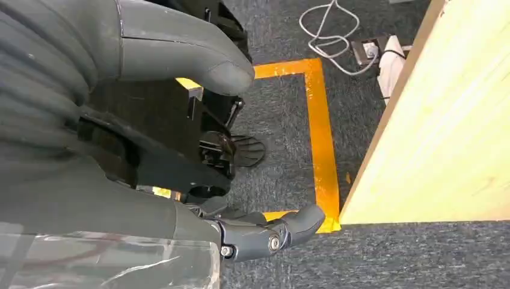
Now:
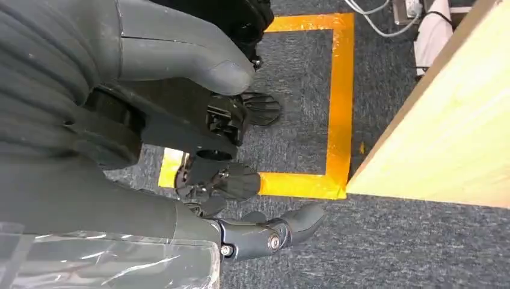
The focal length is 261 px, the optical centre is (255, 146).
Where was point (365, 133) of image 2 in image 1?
[349, 163]
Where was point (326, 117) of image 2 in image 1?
[309, 152]
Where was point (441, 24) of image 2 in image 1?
[397, 60]
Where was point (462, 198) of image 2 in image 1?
[452, 215]
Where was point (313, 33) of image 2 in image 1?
[286, 77]
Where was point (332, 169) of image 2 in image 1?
[323, 202]
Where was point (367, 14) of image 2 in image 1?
[332, 57]
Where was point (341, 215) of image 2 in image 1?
[339, 248]
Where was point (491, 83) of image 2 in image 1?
[452, 86]
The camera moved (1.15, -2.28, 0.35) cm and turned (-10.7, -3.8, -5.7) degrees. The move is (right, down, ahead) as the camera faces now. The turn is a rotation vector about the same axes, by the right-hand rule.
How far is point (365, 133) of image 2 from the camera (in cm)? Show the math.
Same point in image 1: (349, 163)
Lens distortion: small
Corrected for the turn = (349, 163) rotated by (10.7, 3.8, 5.7) degrees = (370, 124)
Parallax in y = 124 - 133 = -9 px, too small to triangulate
Depth ≈ 68.4 cm
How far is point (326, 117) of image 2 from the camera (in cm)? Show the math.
Same point in image 1: (309, 152)
Lens distortion: small
Corrected for the turn = (309, 152) rotated by (10.7, 3.8, 5.7) degrees = (330, 109)
Parallax in y = 109 - 117 = -8 px, too small to triangulate
Depth ≈ 71.4 cm
